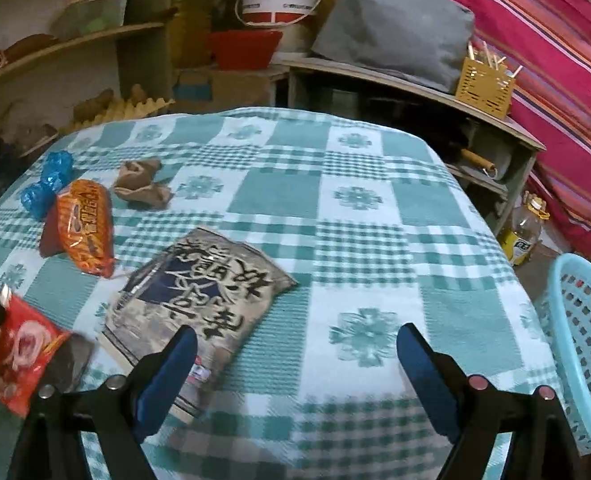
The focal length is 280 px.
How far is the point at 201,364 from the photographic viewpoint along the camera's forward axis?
12.5 centimetres

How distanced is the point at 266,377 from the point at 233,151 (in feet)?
0.901

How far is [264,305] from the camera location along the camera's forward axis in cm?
16.0

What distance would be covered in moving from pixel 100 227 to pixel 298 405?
0.668ft

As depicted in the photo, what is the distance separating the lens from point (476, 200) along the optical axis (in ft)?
2.740

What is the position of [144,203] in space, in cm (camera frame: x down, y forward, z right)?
(-3.7, 24.0, -14.8)

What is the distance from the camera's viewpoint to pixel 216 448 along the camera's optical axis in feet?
0.331

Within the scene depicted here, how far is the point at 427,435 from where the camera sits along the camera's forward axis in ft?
0.354

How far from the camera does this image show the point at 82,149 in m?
0.342

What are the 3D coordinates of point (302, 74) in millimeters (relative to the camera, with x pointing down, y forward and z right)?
(-487, 704, 20)

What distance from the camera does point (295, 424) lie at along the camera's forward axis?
11.4 cm

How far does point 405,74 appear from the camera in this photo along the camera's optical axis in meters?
0.631

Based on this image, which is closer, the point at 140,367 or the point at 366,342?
the point at 140,367

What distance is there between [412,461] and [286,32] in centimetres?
104.2

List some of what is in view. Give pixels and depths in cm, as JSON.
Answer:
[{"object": "checked tablecloth", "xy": [276, 196], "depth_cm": 25.7}, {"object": "grey packet", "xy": [205, 304], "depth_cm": 15.0}]

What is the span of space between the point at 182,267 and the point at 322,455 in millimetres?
139

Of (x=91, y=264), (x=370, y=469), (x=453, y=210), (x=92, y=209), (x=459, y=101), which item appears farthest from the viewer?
(x=459, y=101)
